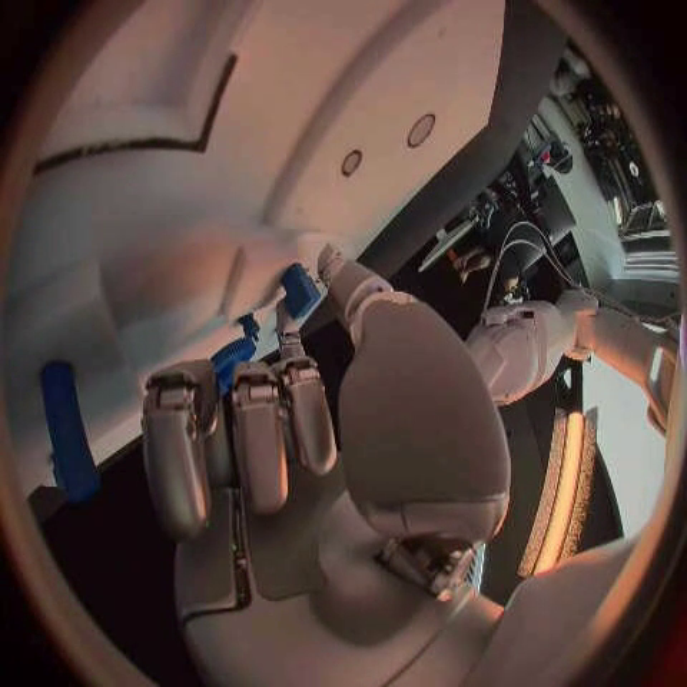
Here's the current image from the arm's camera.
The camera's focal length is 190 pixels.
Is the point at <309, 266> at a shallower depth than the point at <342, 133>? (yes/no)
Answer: no
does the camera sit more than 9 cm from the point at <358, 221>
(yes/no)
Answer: yes
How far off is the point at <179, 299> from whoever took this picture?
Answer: 7.6 cm
